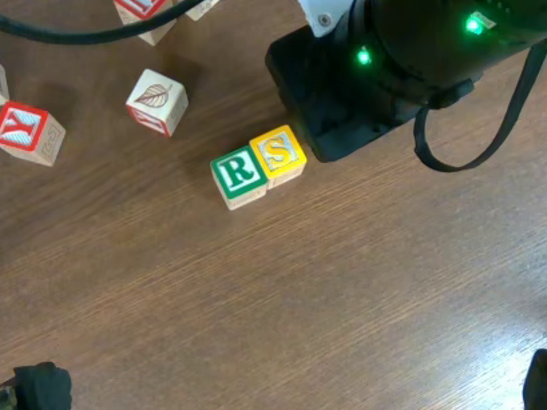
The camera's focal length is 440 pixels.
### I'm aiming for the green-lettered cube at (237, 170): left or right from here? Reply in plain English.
With the gripper as reference, the green-lettered cube at (237, 170) sits to the left.

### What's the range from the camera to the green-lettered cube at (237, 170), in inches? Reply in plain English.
The estimated depth of the green-lettered cube at (237, 170) from the camera is 11.6 inches.

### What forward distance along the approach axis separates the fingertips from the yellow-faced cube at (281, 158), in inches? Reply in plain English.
Looking down the gripper's axis, the fingertips are behind the yellow-faced cube at (281, 158) by 8.6 inches.

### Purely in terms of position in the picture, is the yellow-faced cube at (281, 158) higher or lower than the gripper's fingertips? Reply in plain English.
In the picture, the yellow-faced cube at (281, 158) appears higher than the gripper's fingertips.

